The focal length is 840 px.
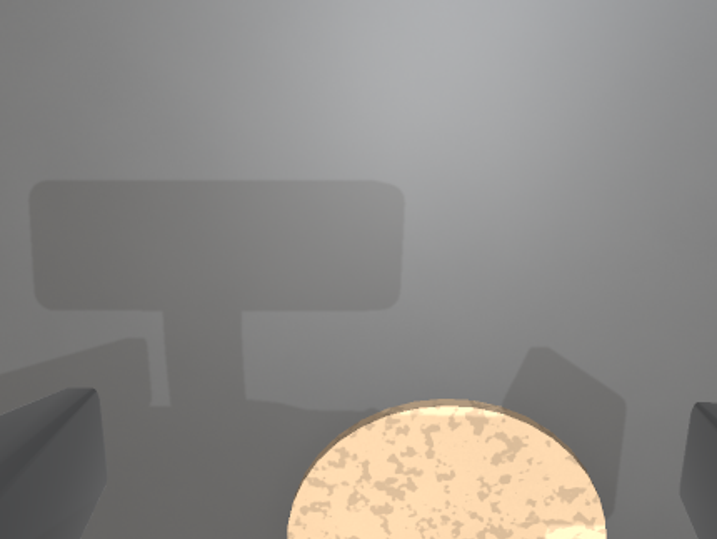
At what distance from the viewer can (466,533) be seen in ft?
0.780

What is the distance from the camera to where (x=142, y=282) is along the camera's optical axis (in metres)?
0.221

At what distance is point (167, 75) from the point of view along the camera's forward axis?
0.202 meters

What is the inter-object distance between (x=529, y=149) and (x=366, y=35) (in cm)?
4.8

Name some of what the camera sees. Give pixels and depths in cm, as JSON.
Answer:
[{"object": "coaster", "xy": [446, 533], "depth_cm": 23.8}]

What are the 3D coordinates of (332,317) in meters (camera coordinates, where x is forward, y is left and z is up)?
(0.222, 0.007, -0.013)

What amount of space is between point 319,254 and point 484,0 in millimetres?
74

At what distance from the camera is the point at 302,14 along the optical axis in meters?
0.196

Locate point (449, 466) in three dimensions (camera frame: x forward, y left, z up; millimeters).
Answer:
(231, -25, -54)

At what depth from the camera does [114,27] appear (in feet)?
0.654

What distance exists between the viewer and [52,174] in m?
0.212

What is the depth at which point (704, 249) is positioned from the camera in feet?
0.689

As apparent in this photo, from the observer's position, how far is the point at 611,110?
19.9 centimetres
